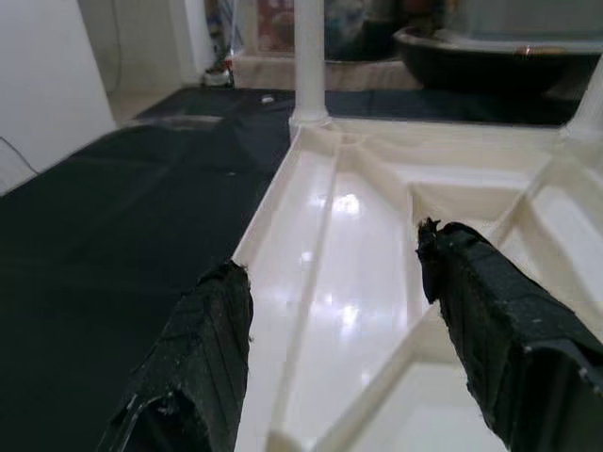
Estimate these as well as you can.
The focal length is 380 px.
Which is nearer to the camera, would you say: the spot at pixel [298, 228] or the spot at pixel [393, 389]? The spot at pixel [393, 389]
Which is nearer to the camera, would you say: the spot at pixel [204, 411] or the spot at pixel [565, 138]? The spot at pixel [204, 411]
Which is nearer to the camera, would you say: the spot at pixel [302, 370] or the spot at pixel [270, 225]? The spot at pixel [302, 370]
